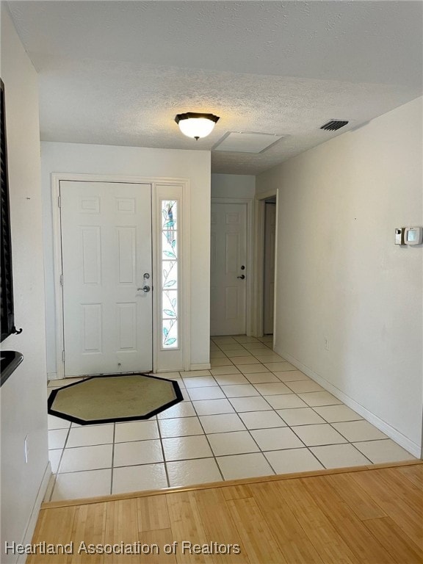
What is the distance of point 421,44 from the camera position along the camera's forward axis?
182 centimetres

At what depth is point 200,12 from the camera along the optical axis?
1.56 metres

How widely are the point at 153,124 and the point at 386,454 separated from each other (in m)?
2.96

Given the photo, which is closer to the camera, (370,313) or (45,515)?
(45,515)

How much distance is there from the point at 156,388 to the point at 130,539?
1.92m

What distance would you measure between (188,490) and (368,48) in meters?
2.46

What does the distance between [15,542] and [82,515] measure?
458mm

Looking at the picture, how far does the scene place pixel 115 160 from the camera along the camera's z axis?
392 cm

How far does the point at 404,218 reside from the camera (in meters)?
2.67

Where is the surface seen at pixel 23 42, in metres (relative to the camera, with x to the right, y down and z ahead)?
(-0.87, -1.11, 1.82)

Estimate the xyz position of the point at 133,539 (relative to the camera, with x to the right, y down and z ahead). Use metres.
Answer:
(-0.37, 1.22, 1.86)

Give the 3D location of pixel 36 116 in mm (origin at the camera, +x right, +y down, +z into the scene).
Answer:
(-950, -898, 2131)

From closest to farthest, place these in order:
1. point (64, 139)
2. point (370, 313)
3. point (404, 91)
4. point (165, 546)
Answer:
point (165, 546) < point (404, 91) < point (370, 313) < point (64, 139)

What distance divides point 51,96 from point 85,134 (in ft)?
2.96

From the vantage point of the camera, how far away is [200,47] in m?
1.83

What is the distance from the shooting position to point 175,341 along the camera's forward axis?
426 centimetres

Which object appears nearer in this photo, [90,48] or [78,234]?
[90,48]

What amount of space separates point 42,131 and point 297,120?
212cm

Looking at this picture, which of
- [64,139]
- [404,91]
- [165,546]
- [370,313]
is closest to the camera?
[165,546]

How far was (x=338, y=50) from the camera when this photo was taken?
1.87 metres

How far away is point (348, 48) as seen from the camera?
1.85m

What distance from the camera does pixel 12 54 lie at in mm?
1692

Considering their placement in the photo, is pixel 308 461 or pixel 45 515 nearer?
pixel 45 515
